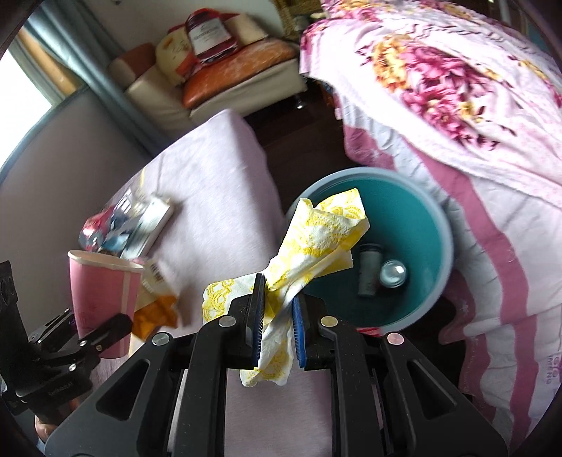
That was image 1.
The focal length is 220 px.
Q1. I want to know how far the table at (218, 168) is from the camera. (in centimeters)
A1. 33.1

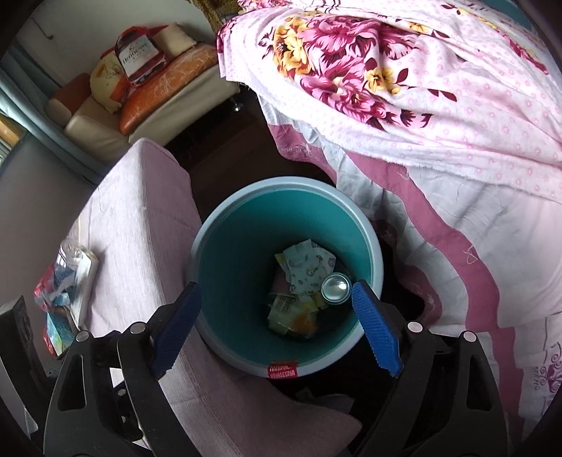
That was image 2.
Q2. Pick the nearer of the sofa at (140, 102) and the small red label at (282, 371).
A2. small red label

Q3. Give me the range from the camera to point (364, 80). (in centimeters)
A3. 14.7

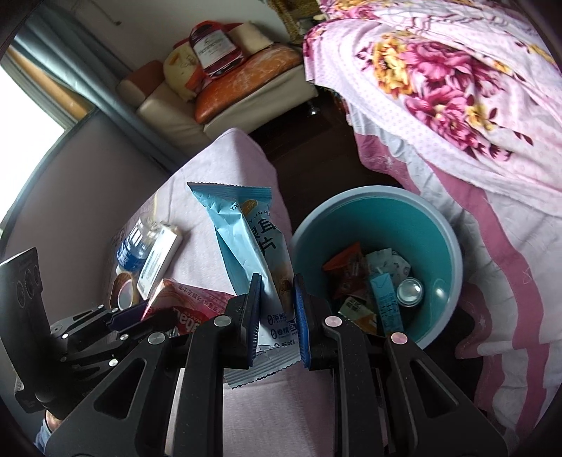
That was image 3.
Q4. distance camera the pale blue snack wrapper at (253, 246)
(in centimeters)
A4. 11.4

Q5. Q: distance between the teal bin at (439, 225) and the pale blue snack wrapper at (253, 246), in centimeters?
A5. 23.5

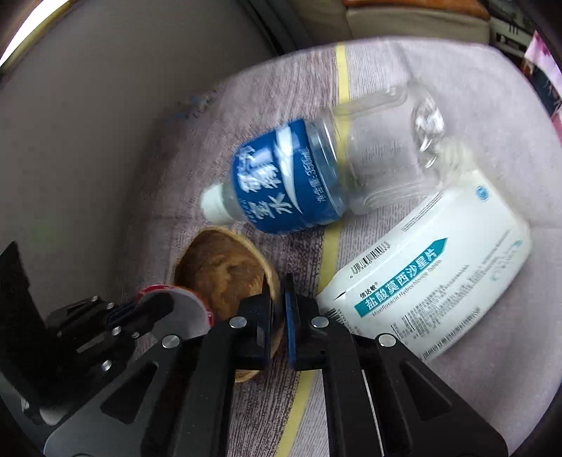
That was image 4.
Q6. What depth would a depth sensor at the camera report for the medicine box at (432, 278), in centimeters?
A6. 8.2

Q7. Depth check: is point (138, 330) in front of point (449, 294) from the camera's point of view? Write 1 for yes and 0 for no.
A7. 0

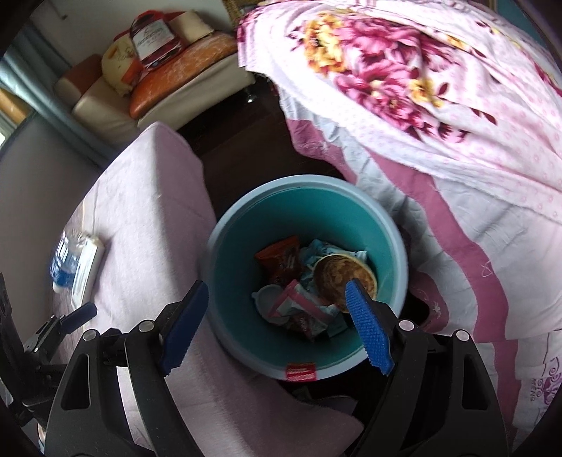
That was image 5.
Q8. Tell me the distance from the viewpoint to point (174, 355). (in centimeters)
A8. 6.6

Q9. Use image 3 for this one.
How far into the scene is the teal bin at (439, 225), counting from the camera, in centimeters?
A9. 21.3

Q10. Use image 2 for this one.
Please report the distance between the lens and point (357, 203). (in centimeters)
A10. 35.1

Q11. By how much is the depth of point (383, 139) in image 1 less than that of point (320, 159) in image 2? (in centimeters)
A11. 7.4

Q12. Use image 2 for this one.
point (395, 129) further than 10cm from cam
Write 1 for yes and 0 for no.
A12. 1

